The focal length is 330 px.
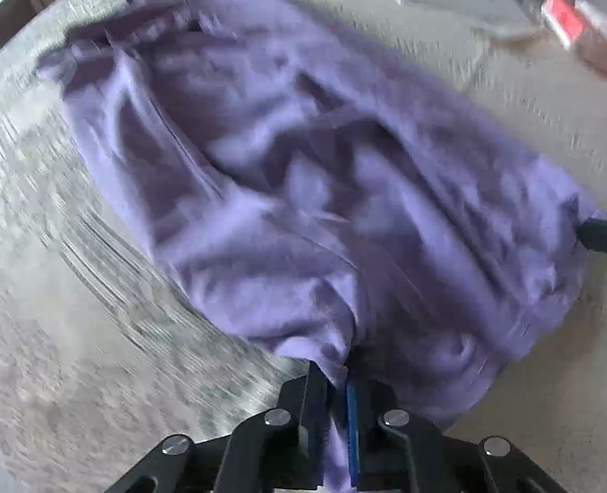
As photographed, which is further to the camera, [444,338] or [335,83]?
[335,83]

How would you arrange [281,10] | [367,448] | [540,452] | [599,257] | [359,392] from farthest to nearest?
[281,10] → [599,257] → [540,452] → [359,392] → [367,448]

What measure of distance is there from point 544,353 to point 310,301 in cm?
13.0

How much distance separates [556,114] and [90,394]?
0.387 meters

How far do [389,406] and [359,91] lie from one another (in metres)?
0.152

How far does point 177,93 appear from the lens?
0.169 metres

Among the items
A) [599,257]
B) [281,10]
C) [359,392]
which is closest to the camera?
[359,392]

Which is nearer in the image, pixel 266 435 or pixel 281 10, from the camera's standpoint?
pixel 266 435

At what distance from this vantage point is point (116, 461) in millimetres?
113

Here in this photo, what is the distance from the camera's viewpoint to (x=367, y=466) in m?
0.060

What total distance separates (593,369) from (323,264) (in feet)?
0.567

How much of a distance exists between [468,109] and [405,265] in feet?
0.459

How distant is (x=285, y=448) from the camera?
71 mm

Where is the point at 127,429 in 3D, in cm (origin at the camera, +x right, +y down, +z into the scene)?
(-8.6, 8.4, 12.0)

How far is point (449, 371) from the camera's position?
4.66 inches

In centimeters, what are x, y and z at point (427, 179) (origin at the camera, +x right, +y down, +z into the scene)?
(5.9, -3.3, 14.8)

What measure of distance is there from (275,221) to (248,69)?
0.112m

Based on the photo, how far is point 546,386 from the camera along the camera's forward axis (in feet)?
0.403

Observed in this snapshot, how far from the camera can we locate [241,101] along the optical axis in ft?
0.546

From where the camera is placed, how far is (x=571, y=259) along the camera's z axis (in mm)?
118

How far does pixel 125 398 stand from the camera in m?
0.126

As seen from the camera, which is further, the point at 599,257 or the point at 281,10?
the point at 281,10

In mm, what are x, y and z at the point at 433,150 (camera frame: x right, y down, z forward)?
(66, -51, 155)
